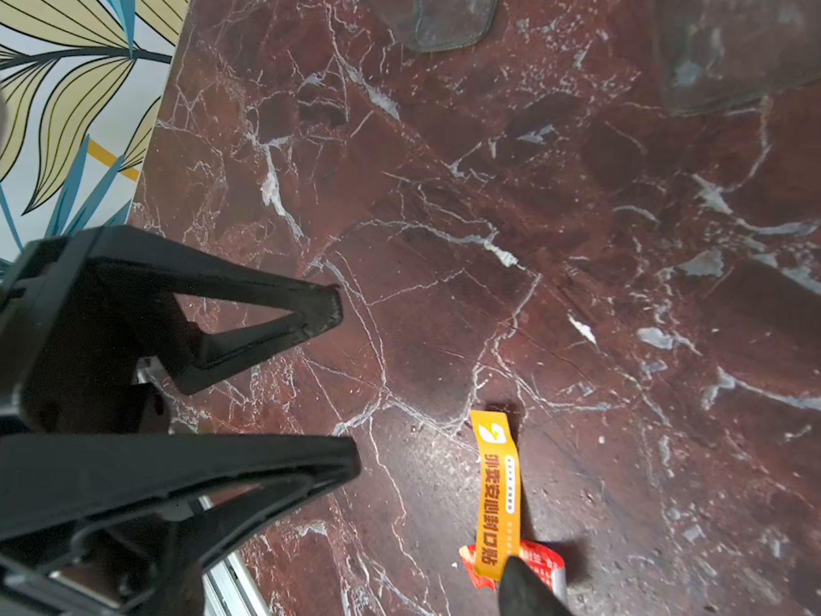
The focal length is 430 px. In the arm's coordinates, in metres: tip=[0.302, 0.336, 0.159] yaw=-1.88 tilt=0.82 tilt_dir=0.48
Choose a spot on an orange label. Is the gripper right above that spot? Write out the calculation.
Orange label: at (499, 519)
Spot straight below the gripper: (532, 466)
Gap right in the image ≈ -0.015 m
Gap up in the image ≈ -0.026 m
Image right, in the arm's axes = (cos(yaw), sin(yaw)) = (cos(-1.88), sin(-1.88)) = (-0.304, -0.953)
Image up, in the arm's axes = (-sin(yaw), cos(yaw)) = (0.953, -0.304)
Move = gap right * image right + gap up * image up = -0.015 * (-0.304, -0.953) + (-0.026) * (0.953, -0.304) = (-0.020, 0.022) m
New position = tip + move = (0.302, 0.336) + (-0.020, 0.022) = (0.282, 0.358) m
Length of the move = sqrt((-0.020)^2 + 0.022^2) = 0.030 m
Lined up (within 0.02 m)? 0.030 >= 0.02, so no
